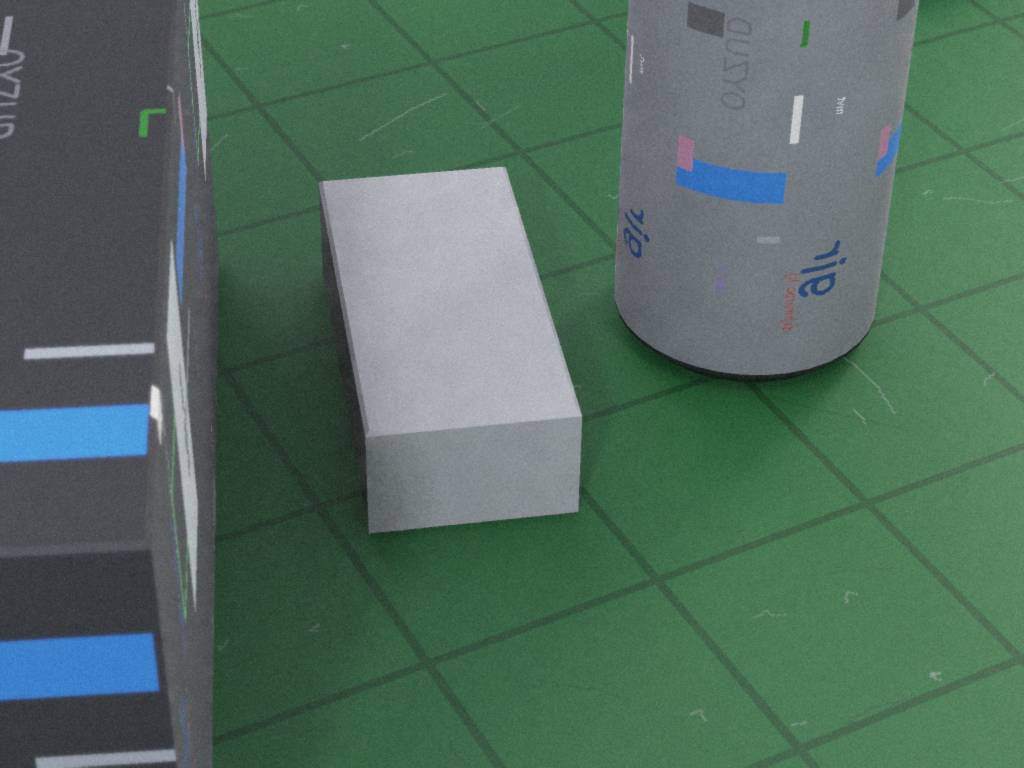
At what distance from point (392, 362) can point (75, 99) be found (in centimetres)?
8.9

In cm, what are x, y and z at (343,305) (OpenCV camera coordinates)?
(-3.2, -1.5, 41.8)

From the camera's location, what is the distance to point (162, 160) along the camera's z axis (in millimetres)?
324

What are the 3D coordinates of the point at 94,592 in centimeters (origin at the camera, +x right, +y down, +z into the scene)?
(-4.9, 2.5, 26.3)

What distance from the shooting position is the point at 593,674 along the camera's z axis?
0.376 metres

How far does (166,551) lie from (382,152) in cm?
23.4

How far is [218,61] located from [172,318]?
0.760ft

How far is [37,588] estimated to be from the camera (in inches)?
10.30

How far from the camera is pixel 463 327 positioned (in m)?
0.412

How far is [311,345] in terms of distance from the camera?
44.7 cm

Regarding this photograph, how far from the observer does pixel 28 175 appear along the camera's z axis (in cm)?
32.1

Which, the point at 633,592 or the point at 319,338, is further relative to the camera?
the point at 319,338

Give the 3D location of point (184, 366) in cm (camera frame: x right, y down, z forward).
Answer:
(-5.0, -0.3, 33.7)

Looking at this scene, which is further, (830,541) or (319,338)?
(319,338)

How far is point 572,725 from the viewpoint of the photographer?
1.203 feet

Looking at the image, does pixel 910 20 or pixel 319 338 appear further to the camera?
pixel 319 338

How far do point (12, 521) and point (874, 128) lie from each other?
0.661 feet

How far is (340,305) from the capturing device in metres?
0.420

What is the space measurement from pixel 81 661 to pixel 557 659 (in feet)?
0.410

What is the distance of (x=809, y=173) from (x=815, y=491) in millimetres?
59

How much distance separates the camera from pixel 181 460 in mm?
320
